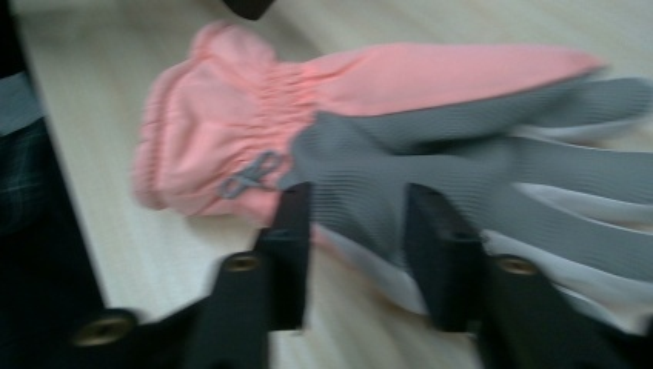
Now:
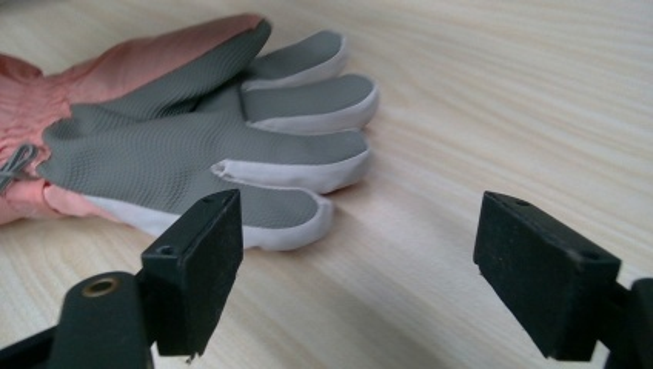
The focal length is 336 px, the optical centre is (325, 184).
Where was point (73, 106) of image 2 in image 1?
[320, 114]
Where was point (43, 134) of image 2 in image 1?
[289, 142]
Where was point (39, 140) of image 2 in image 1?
[283, 148]
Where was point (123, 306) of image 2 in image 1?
on the gripper
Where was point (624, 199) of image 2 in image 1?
out of view
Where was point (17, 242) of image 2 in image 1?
[216, 231]
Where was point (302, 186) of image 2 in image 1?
[577, 288]
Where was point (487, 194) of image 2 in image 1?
on the gripper
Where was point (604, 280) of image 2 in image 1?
on the gripper
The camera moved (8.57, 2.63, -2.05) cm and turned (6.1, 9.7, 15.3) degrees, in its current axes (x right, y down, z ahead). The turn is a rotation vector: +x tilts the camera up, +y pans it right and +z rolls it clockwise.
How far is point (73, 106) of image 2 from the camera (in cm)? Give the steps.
In image 1: (320, 114)
Lens distortion: small
With the camera's turn undone = (320, 114) rotated by (-6.1, -9.7, -15.3) degrees = (250, 161)
Disparity in x = 250 − 73 = 177 px
Pixels from centre = 250 − 325 = -75 px
Depth = (focal length × move right − pixels from centre × move ahead) / disparity = (336 × 8.57 − (-75) × (-2.05)) / 177 = (2879.52 − 153.75) / 177 = 2725.77 / 177 = 15.4 cm
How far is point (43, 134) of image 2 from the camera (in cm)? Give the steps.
In image 1: (289, 142)
Lens distortion: small
With the camera's turn undone = (289, 142) rotated by (-6.1, -9.7, -15.3) degrees = (225, 196)
Disparity in x = 225 − 43 = 182 px
Pixels from centre = 225 − 325 = -100 px
Depth = (focal length × move right − pixels from centre × move ahead) / disparity = (336 × 8.57 − (-100) × (-2.05)) / 182 = (2879.52 − 205) / 182 = 2674.52 / 182 = 14.7 cm
